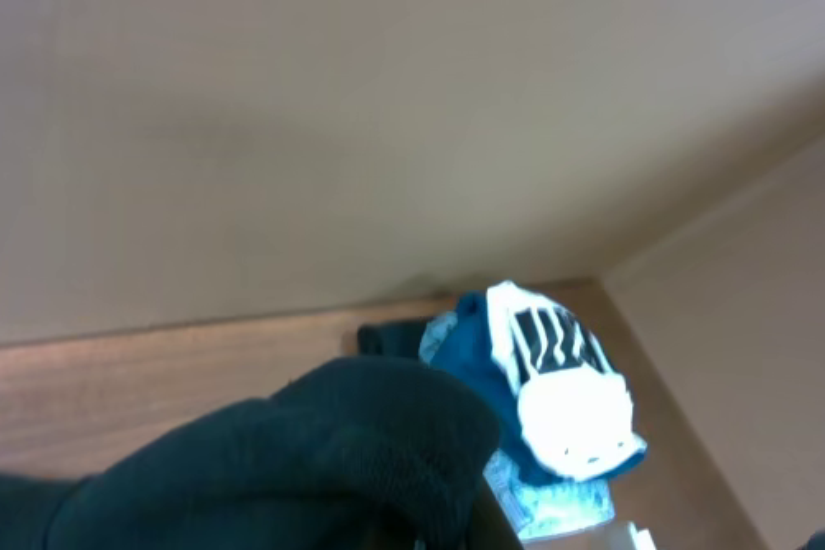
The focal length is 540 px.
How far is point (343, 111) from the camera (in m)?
0.37
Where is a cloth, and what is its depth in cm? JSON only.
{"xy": [521, 353], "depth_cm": 58.3}
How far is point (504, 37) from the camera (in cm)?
36.3
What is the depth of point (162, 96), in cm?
30.3
